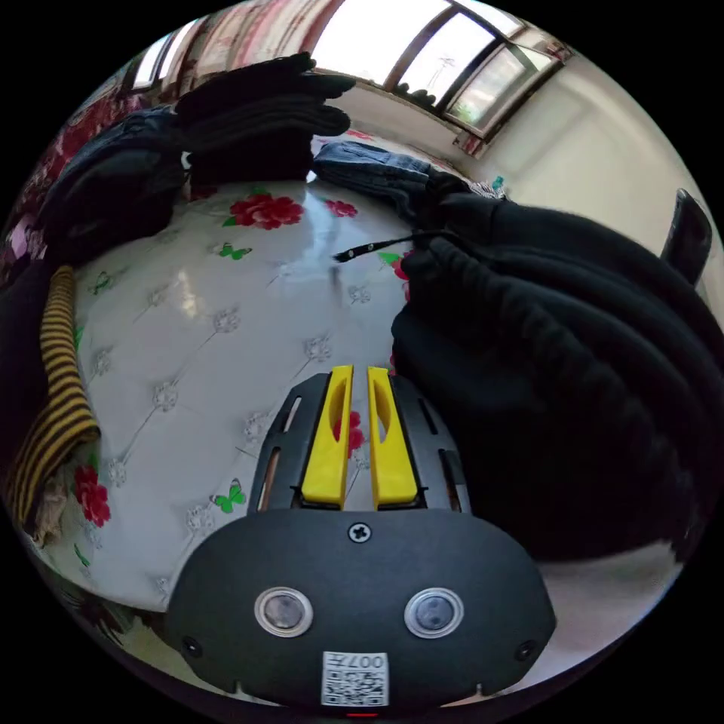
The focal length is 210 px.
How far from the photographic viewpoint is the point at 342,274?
304mm

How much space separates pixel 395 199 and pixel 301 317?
392 mm

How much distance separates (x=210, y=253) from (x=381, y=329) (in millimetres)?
278

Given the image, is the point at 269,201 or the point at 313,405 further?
the point at 269,201

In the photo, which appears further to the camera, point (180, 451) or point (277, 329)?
point (277, 329)

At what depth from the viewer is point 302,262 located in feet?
0.93

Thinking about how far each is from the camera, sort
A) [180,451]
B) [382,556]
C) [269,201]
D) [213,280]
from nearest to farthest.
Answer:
[382,556], [180,451], [213,280], [269,201]

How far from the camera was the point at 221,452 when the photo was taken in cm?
16.8

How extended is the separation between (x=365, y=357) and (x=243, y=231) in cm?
28.3

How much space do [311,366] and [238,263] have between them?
0.19m

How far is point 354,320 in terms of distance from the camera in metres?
0.28

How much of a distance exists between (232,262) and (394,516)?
33.2 centimetres

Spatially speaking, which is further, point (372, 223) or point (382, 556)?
point (372, 223)

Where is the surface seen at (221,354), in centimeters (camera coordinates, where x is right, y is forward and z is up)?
(-15.6, 20.1, 1.5)

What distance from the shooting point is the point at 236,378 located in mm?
199

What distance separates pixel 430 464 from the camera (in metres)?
0.07

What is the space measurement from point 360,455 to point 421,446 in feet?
0.52

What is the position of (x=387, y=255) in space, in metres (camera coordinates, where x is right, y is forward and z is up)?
(0.044, 0.363, 0.209)

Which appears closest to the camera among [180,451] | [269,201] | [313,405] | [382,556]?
[382,556]

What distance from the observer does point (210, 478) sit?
0.15 metres

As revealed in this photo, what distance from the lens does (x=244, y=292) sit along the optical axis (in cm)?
23.5

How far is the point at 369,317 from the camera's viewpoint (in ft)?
0.95

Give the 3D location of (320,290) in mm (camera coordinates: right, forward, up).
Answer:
(-60, 278, 106)
